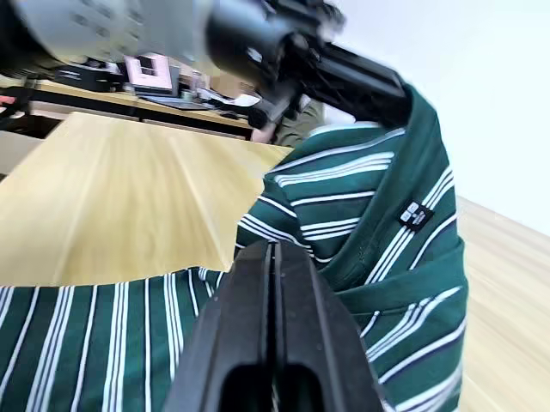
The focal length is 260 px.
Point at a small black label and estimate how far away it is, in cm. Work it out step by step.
Position in the image: (415, 214)
Edge pixels: (406, 227), (424, 206)
Size in pixels = √((424 − 406)² + (227 − 206)²) = 28 px
True size ≈ 1.5 cm
Depth = focal length × true size ÷ size in pixels = 260 × 1.5 ÷ 28 = 13.9 cm
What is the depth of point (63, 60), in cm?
19.0
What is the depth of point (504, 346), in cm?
26.1
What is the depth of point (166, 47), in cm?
18.7
